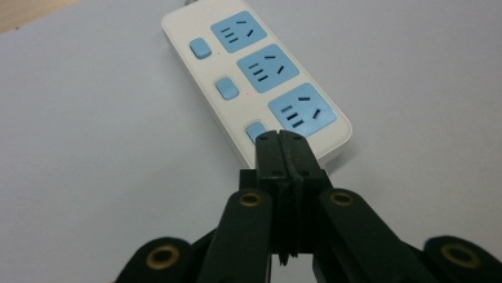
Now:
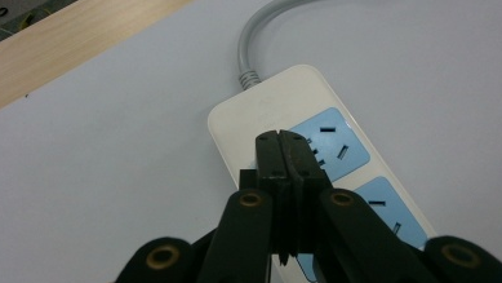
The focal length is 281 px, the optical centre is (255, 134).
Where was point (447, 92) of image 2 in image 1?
[329, 16]
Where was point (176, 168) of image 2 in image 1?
[139, 67]
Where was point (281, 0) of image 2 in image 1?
out of view
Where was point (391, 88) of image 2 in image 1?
[292, 15]
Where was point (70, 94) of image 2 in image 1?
[55, 27]
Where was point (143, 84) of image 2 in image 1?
[115, 18]
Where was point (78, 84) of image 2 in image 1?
[61, 20]
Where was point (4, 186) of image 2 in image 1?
out of view
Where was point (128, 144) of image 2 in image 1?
[102, 55]
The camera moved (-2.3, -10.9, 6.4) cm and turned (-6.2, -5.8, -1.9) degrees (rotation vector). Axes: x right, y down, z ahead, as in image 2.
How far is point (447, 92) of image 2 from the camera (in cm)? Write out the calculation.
Match in image 1: (329, 16)
Lens distortion: small
Without the rotation = (329, 16) rotated by (6.2, 5.8, 1.9) degrees = (370, -23)
Disparity in y = -23 - 92 = -115 px
Pixels from centre = -23 - 134 = -157 px
Depth = (focal length · move down - pixels from centre · move ahead) / disparity = (281 · (-10.9) - (-157) · 6.4) / (-115) = (-3062.9 - (-1004.8)) / (-115) = -2058.1 / (-115) = 17.9 cm
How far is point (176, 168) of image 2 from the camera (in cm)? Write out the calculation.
Match in image 1: (139, 67)
Lens distortion: small
Without the rotation = (139, 67) rotated by (6.2, 5.8, 1.9) degrees = (171, 34)
Disparity in y = 34 - 168 = -134 px
Pixels from centre = 34 - 134 = -100 px
Depth = (focal length · move down - pixels from centre · move ahead) / disparity = (281 · (-10.9) - (-100) · 6.4) / (-134) = (-3062.9 - (-640)) / (-134) = -2422.9 / (-134) = 18.1 cm
